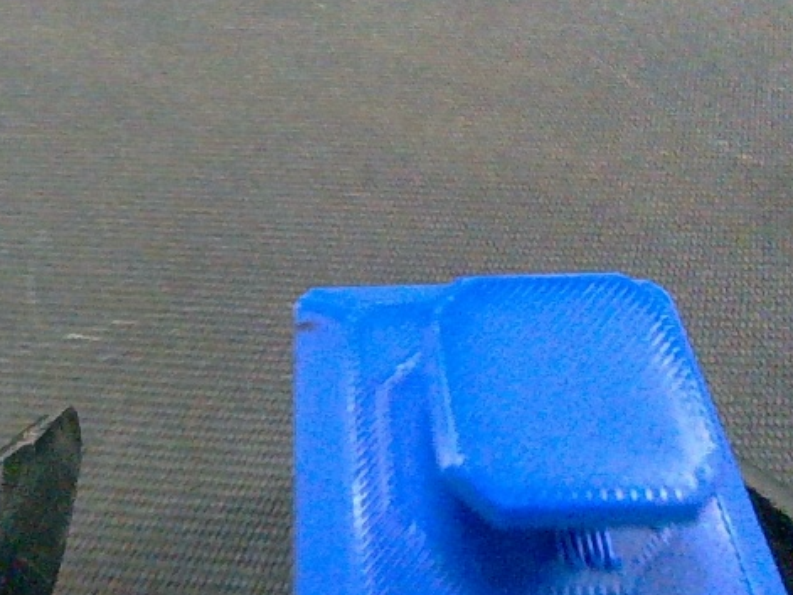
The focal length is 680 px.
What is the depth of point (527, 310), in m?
0.065
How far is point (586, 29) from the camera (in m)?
0.235
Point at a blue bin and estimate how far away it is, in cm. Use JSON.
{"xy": [524, 504], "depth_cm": 5.4}
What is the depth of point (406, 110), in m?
0.210
